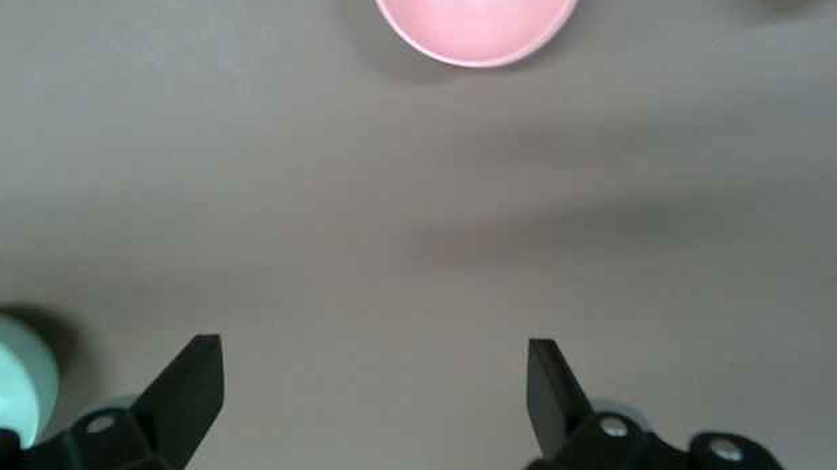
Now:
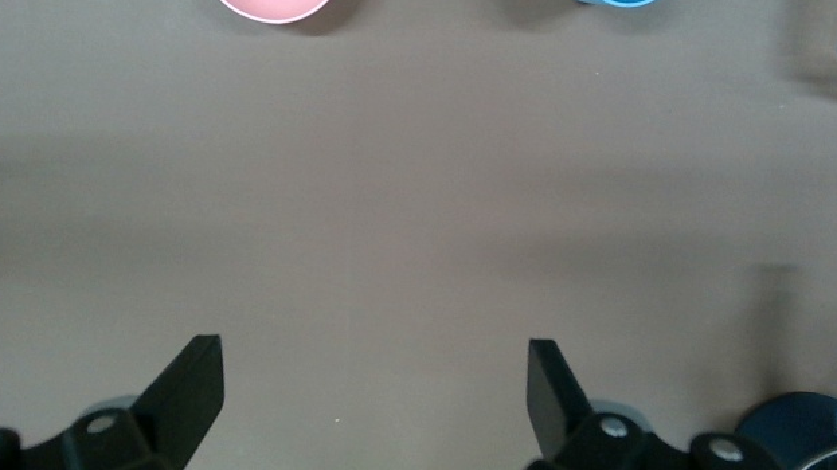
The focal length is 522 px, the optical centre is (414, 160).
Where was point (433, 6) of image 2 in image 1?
[669, 6]
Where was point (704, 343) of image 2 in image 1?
out of view
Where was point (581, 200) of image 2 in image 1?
out of view
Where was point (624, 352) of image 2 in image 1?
out of view
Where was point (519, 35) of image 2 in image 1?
[787, 25]
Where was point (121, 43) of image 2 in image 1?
[270, 122]
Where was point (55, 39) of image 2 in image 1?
[187, 131]
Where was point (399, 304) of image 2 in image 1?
[658, 390]
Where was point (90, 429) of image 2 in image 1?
on the gripper
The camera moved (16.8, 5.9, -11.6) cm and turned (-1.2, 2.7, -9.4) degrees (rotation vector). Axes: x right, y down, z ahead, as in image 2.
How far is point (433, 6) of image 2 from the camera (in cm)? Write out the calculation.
Match in image 1: (669, 6)
Lens distortion: small
Corrected for the turn = (669, 6) rotated by (1.2, -2.7, 9.4) degrees = (663, 39)
Disparity in x = 663 - 433 = 230 px
Pixels from centre = 663 - 414 = 249 px
Depth = (focal length * move right - pixels from centre * move ahead) / disparity = (522 * 16.8 - 249 * (-11.6)) / 230 = (8769.6 - (-2888.4)) / 230 = 11658 / 230 = 50.7 cm
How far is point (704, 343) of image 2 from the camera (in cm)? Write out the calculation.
Match in image 1: out of view, so can't triangulate
Estimated depth ~ 57.0 cm
